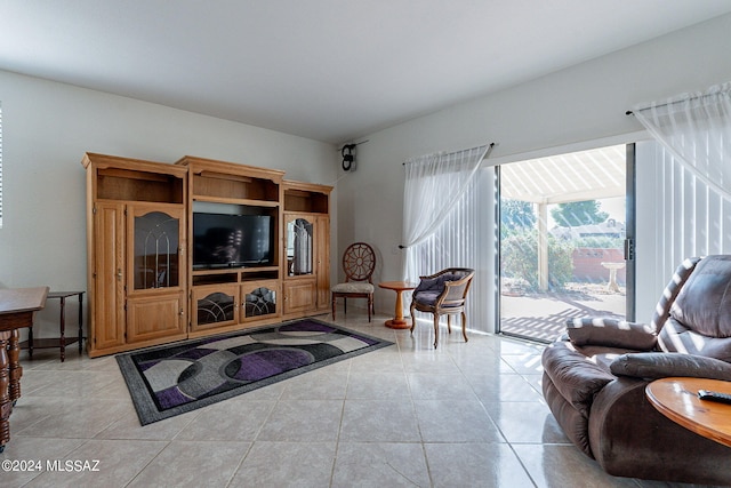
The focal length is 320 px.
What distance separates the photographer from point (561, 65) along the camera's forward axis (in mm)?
3115

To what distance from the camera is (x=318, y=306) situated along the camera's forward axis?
4.89 m

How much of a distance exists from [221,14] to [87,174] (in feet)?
7.38

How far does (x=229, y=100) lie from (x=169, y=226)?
1.67 meters

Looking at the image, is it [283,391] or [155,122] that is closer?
[283,391]

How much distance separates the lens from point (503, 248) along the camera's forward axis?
389cm

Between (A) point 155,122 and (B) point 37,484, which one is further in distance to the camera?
(A) point 155,122

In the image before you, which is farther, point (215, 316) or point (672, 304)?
point (215, 316)

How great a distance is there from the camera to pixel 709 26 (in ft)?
8.07

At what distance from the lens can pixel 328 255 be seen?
497cm

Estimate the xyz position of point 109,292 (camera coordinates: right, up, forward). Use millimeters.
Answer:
(-2569, -481, 3201)

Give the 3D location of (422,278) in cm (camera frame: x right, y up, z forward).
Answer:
(73, -44, 414)

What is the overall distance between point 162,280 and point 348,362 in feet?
7.54

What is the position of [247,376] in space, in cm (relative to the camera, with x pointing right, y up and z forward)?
(-99, -111, 267)

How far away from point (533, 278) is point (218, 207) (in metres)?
4.19

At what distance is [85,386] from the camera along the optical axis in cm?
249

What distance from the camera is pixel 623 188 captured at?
3.03 metres

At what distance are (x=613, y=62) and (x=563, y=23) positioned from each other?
32.0 inches

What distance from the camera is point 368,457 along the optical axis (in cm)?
170

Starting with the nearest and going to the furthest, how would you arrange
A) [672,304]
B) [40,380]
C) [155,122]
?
1. [672,304]
2. [40,380]
3. [155,122]

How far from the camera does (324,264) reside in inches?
194

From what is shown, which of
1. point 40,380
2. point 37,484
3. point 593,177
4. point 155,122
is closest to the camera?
point 37,484

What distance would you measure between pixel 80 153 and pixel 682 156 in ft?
18.8
